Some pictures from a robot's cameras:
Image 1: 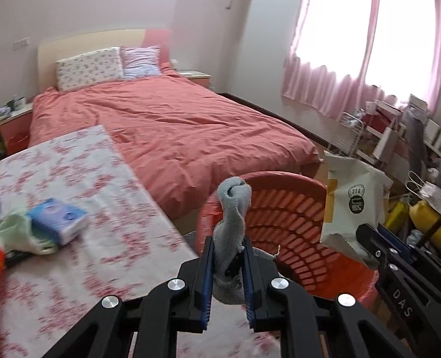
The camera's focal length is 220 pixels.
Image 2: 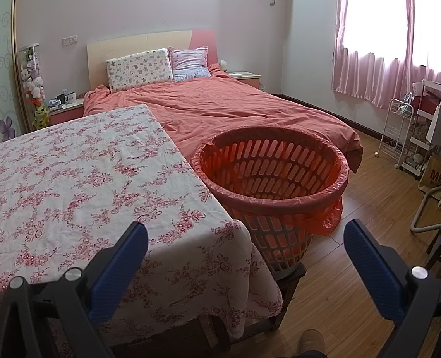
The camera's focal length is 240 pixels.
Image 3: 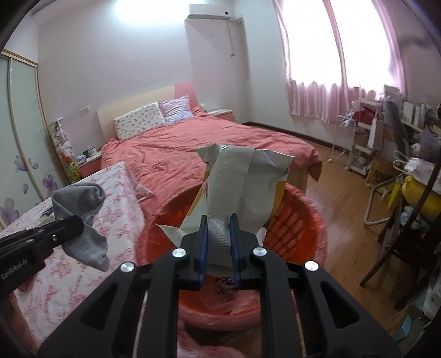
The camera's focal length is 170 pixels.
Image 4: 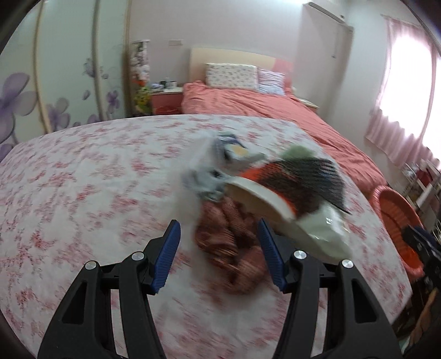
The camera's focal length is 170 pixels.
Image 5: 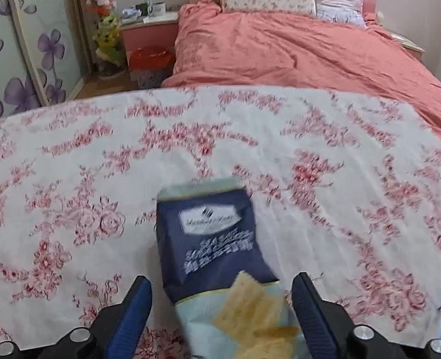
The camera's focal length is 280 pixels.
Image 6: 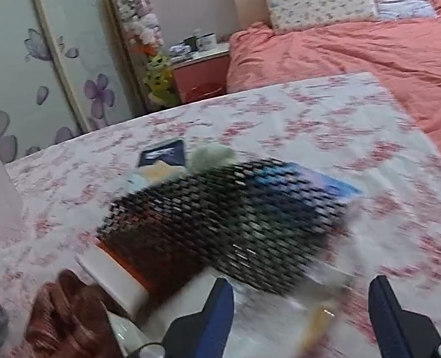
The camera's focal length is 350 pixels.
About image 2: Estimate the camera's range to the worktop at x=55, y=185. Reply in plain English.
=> Around 32.6 centimetres.
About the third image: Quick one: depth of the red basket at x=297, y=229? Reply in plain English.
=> Looks like 26.4 centimetres.
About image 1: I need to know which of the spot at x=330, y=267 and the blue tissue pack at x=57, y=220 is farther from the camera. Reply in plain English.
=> Looks like the spot at x=330, y=267.
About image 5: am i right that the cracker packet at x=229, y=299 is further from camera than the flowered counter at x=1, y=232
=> no
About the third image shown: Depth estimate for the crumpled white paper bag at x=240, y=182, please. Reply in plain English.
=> I'd estimate 12.2 centimetres.
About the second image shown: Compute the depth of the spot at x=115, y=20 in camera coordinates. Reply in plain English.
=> Around 194.6 centimetres.
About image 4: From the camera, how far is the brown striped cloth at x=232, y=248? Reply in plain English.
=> It's about 14.1 centimetres away.
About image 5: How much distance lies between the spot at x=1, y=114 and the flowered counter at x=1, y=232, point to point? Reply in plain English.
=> Roughly 132.2 centimetres in a straight line.
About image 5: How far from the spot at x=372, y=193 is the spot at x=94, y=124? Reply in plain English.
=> About 24.1 centimetres, straight-line.
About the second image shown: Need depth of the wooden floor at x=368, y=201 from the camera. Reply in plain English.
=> Looks like 134.7 centimetres.
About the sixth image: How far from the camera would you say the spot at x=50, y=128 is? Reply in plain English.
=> Close to 158.4 centimetres.
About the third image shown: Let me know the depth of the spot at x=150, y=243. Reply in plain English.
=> It's about 23.2 centimetres away.
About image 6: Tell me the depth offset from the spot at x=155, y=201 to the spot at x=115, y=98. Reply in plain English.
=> The spot at x=115, y=98 sits 205.8 centimetres further back.
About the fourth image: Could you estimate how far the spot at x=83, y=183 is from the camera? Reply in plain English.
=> I'd estimate 21.1 centimetres.
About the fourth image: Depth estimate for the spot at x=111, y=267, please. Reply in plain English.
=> It's roughly 6.6 centimetres from the lens.
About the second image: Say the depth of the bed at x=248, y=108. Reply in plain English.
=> Its depth is about 145.7 centimetres.
